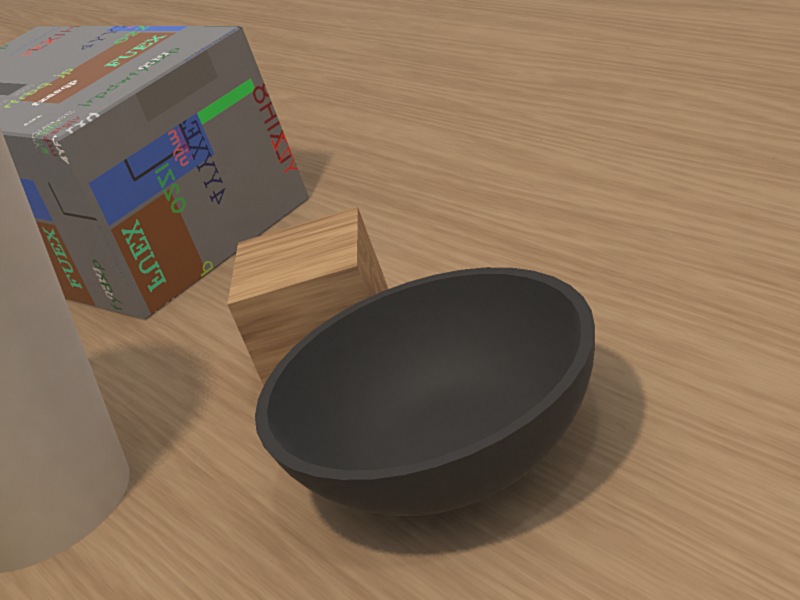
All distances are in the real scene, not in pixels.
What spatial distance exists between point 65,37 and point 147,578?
0.26m

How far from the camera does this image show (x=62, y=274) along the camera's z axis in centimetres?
46.6

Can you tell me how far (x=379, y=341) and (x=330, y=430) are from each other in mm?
28

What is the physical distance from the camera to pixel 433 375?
13.64 inches

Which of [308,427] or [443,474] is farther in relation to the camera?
[308,427]

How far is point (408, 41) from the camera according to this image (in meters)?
0.59

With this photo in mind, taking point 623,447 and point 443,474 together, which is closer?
point 443,474

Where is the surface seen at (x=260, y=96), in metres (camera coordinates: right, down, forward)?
(-0.047, -0.068, 0.462)

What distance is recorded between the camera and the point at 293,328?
35.7cm

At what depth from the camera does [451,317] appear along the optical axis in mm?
347

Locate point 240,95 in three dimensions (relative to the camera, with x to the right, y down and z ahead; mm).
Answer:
(-53, -68, 456)

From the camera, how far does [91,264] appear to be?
0.45 metres

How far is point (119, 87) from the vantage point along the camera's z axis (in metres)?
0.44

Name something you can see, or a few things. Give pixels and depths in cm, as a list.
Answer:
- bowl [431,390]: 34.4 cm

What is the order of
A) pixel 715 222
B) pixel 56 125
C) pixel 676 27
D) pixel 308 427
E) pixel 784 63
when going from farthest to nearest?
pixel 676 27, pixel 784 63, pixel 56 125, pixel 715 222, pixel 308 427

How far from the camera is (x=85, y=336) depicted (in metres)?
0.45

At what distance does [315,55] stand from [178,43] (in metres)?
0.17

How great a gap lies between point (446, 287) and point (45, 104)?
0.17 meters
